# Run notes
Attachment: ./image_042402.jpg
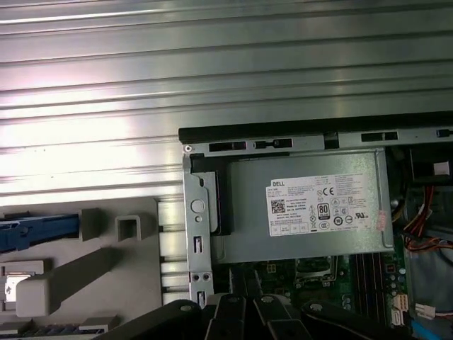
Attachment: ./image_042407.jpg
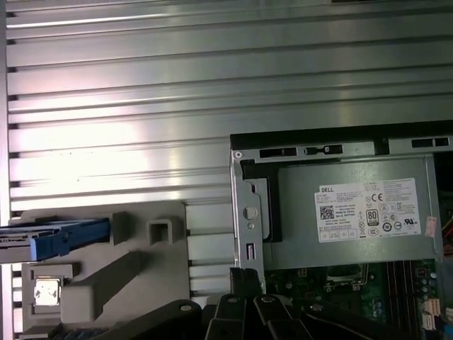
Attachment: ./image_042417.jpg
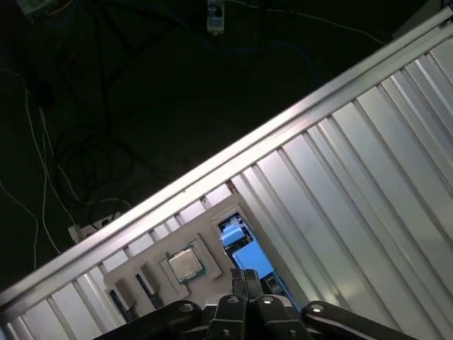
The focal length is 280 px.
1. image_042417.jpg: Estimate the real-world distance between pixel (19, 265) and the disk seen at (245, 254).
1402 mm
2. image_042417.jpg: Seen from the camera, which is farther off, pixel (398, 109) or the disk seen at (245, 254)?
pixel (398, 109)
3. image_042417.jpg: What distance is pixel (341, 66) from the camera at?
1225 mm
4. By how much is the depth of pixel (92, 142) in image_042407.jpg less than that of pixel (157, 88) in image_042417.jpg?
842 mm
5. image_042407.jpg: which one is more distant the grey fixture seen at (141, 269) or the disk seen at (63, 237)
the grey fixture
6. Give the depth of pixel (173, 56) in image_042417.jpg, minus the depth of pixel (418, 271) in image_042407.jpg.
884 mm
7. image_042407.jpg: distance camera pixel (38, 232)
225 mm
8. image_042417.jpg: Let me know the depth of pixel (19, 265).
1208 mm
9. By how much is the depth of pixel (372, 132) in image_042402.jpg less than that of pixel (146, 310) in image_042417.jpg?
140 mm
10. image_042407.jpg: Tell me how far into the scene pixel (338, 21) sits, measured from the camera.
382 mm
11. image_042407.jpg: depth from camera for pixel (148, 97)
380 mm
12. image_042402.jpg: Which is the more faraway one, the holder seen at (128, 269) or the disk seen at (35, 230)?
the holder
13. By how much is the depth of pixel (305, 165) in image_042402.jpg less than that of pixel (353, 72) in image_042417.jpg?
158 mm
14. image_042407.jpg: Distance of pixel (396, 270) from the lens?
340 mm
